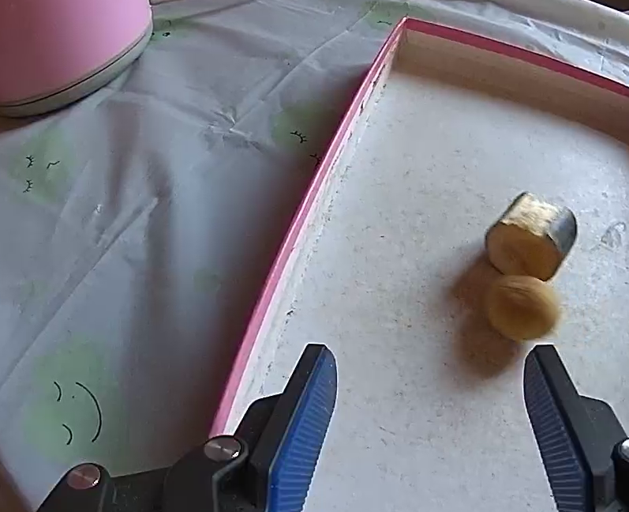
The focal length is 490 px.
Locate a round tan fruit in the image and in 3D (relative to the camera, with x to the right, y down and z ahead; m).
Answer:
(522, 304), at (0.076, 0.019, 0.168)

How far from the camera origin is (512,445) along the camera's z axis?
0.498ft

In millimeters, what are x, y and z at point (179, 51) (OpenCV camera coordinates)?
(-100, -137, 308)

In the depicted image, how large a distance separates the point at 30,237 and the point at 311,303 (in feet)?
0.481

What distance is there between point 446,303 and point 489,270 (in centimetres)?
2.7

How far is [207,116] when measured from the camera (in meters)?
0.261

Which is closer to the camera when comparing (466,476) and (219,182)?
(466,476)

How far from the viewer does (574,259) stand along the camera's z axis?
0.201m

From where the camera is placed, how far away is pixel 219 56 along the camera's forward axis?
300mm

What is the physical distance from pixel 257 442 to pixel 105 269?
14.4 centimetres

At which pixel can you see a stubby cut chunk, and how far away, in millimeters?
(530, 235), 173 millimeters

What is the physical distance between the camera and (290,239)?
6.74 inches

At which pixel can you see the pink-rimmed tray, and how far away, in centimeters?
[387,201], 21.7 centimeters

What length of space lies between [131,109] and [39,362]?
0.158 m

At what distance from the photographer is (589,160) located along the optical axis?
243 millimetres

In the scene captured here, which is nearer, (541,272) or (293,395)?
(293,395)

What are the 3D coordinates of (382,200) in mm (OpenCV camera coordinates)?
(31, -25, 218)

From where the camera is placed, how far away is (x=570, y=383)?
0.294 feet

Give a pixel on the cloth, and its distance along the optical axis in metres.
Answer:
(45, 227), 0.216 metres

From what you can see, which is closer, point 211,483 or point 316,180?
point 211,483

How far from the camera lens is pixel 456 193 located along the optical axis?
0.730ft
